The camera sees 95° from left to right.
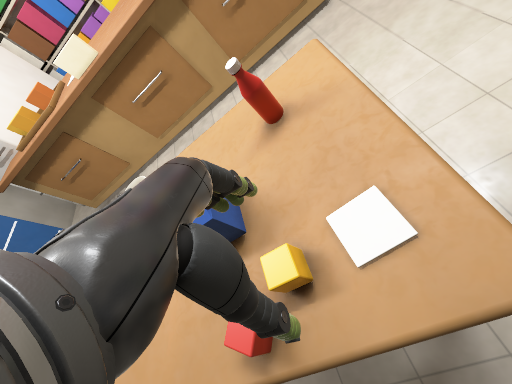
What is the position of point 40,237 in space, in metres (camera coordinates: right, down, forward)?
(-2.124, 0.448, 2.321)

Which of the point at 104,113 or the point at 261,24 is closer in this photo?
the point at 261,24

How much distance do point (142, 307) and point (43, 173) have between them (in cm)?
340.6

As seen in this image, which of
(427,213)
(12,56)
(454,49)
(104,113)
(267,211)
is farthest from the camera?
(12,56)

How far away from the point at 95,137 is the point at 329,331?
9.257 feet

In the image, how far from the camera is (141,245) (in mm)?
76

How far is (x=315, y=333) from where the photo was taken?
0.373m

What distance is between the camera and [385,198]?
15.03 inches

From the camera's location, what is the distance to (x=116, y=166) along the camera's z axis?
9.043ft

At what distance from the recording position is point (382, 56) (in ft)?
4.983

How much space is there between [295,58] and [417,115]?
0.955 meters

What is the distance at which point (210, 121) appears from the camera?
2.445 m

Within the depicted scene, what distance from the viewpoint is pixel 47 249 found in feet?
0.234

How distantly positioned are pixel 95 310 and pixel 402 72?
5.827 ft

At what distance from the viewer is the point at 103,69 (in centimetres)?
197.4

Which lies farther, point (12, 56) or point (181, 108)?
point (12, 56)

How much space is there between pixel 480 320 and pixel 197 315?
0.479 m

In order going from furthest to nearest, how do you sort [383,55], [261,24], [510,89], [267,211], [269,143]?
[261,24] > [383,55] > [510,89] > [269,143] > [267,211]

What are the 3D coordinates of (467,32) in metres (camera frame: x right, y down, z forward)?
(1.134, -0.855, 1.263)

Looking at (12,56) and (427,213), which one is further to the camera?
(12,56)

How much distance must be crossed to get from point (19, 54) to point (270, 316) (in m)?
5.048

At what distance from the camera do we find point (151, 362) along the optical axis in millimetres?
547

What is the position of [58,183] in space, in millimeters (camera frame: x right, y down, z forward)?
(-2289, -99, 2730)
